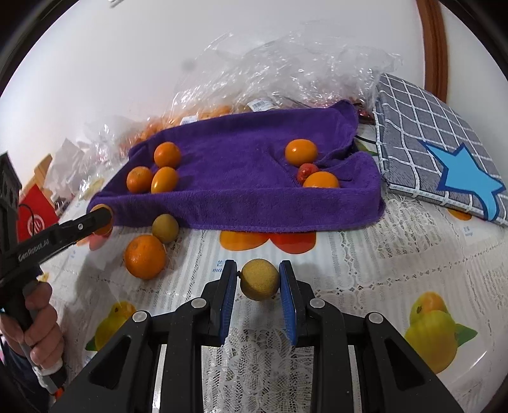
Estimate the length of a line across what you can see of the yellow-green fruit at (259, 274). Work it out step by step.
Physical size ≈ 2.5 cm
Endpoints: (259, 258), (259, 301)
Apparent size = 301 − 258 = 43 px
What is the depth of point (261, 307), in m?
0.121
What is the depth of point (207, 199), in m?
0.157
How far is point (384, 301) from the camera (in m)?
0.103
